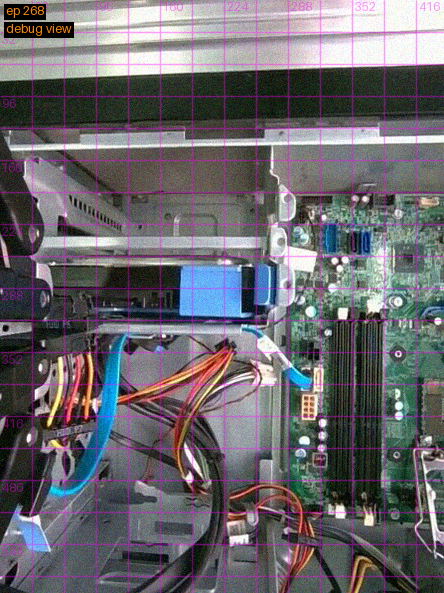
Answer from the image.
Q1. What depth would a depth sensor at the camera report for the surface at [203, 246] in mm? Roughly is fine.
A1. 170mm

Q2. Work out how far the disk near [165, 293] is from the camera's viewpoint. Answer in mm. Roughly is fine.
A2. 173mm

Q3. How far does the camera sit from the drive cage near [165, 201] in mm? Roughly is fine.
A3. 325mm

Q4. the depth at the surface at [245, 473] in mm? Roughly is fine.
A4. 315mm

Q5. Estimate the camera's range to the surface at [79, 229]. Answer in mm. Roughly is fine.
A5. 234mm

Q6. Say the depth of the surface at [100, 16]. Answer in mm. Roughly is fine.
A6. 338mm

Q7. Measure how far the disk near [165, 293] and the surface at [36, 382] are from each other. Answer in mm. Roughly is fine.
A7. 73mm

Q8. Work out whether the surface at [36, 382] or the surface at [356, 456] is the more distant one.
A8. the surface at [356, 456]

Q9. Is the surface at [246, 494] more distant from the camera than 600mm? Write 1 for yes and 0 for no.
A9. 0

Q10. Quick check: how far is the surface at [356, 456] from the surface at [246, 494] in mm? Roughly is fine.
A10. 90mm

